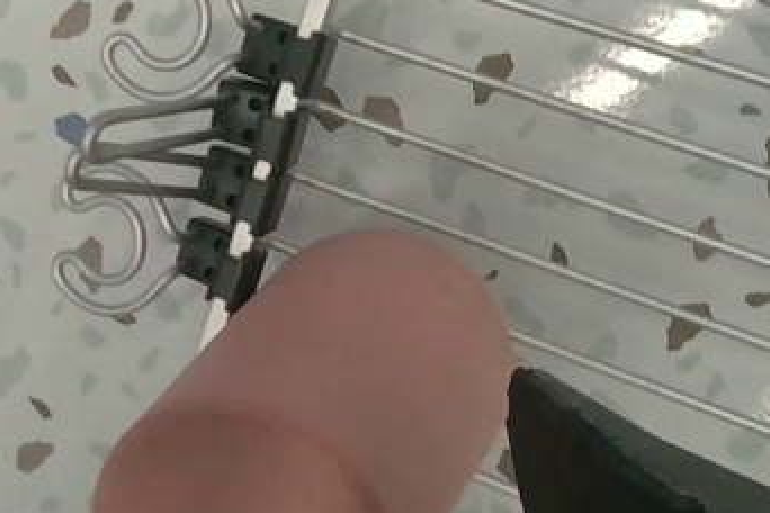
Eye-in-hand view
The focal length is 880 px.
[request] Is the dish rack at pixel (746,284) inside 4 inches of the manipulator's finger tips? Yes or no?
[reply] no
